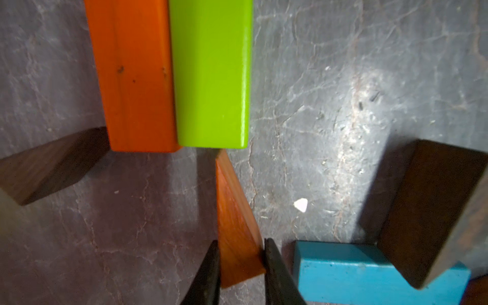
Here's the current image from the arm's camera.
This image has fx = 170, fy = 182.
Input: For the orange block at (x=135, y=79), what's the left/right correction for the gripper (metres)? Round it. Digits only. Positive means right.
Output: -0.04
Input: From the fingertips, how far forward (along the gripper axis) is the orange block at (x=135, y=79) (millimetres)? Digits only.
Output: 9
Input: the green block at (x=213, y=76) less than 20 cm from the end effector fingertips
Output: yep
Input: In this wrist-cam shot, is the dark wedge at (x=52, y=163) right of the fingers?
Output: nope
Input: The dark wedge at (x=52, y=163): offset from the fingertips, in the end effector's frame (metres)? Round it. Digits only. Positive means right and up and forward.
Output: -0.09, 0.05, 0.01
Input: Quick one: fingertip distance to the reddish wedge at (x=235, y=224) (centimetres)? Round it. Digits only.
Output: 3
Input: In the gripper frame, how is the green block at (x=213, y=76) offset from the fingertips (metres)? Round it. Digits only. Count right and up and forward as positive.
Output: -0.01, 0.08, 0.01
